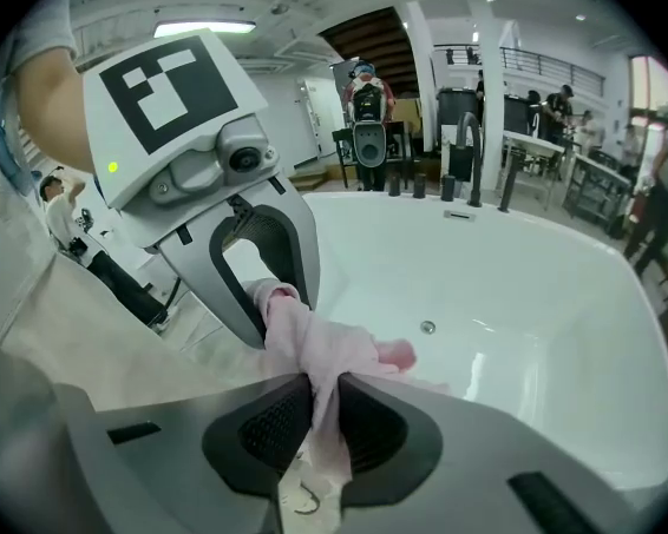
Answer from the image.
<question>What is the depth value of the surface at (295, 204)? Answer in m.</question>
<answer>0.137</answer>
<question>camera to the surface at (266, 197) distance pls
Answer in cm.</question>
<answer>12.3</answer>
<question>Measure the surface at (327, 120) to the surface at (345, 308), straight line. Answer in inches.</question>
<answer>187.8</answer>
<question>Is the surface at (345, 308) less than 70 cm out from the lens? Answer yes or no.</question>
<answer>No.</answer>
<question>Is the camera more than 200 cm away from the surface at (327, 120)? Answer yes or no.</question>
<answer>Yes.</answer>
